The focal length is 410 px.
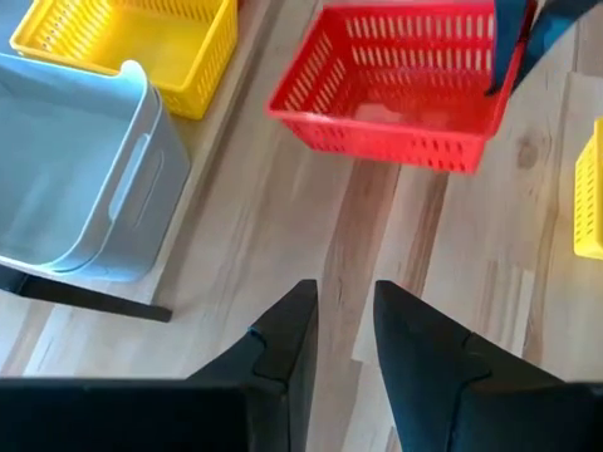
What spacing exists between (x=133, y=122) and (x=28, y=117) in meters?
0.181

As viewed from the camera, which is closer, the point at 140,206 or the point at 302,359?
the point at 302,359

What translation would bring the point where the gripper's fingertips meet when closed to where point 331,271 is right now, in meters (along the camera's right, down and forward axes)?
(0.012, 0.019, 0.241)

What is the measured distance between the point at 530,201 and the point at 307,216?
0.199m

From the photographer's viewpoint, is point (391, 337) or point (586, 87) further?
point (586, 87)

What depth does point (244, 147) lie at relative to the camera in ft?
1.288

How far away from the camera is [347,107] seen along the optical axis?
35.8 cm

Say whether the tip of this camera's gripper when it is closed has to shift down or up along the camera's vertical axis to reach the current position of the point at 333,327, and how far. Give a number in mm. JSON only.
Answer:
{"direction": "down", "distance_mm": 64}

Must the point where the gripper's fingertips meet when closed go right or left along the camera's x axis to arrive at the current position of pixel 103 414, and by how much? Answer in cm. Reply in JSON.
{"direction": "left", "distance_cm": 3.1}

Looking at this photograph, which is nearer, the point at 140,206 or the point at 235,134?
the point at 140,206

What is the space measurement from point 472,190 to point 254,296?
216mm

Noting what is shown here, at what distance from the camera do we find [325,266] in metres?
0.351

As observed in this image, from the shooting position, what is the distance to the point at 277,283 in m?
0.351

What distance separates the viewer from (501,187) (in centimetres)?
35.9

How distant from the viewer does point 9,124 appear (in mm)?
353

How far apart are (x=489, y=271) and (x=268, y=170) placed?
216mm

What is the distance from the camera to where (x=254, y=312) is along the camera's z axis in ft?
1.133

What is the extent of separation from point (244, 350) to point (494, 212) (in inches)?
13.34

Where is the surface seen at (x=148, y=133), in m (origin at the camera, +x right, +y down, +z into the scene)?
(-0.097, -0.059, 0.262)

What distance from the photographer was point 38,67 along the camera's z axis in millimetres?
303

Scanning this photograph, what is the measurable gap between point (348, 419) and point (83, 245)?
22.8 cm

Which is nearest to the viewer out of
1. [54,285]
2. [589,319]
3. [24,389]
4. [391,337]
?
[24,389]

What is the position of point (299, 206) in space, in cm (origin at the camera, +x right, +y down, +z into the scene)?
(-0.1, -1.8, 37.0)

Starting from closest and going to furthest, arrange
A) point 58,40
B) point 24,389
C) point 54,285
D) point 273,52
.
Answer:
point 24,389 → point 54,285 → point 58,40 → point 273,52

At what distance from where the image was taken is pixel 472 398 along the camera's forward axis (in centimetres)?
5.4

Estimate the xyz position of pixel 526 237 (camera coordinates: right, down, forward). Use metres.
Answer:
(0.195, 0.010, 0.344)

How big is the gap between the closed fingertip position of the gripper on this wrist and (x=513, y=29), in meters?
0.218
